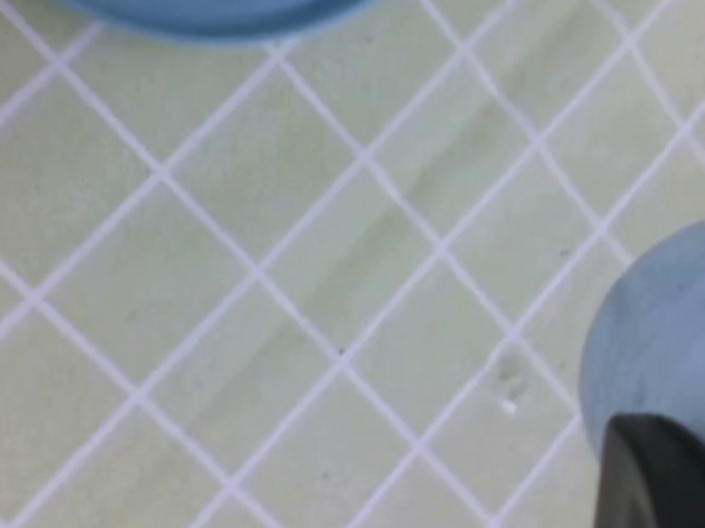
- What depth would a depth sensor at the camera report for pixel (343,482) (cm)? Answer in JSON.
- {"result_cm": 33}
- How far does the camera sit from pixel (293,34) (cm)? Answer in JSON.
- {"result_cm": 31}
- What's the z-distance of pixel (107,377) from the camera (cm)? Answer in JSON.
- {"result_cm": 29}
